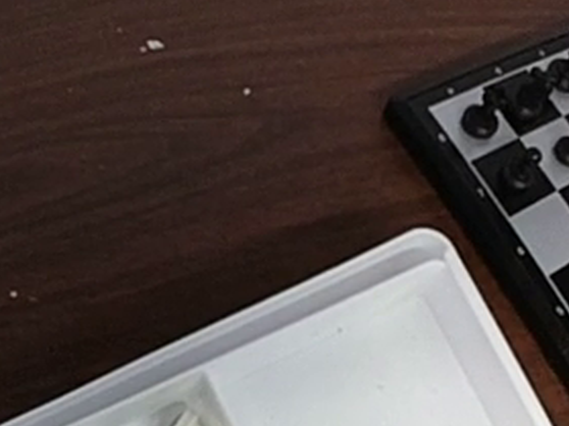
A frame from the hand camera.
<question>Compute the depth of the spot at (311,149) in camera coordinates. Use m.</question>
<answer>Depth: 0.321m.</answer>
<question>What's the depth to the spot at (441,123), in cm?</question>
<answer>Roughly 31.5cm.</answer>
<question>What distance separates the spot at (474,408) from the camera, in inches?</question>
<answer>Roughly 10.7in from the viewpoint.</answer>
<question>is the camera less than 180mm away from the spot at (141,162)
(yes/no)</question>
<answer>no</answer>
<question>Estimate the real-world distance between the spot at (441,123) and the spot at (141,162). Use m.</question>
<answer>It's about 0.140m.</answer>
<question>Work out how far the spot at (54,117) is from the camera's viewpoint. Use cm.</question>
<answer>Maybe 31.9cm.</answer>
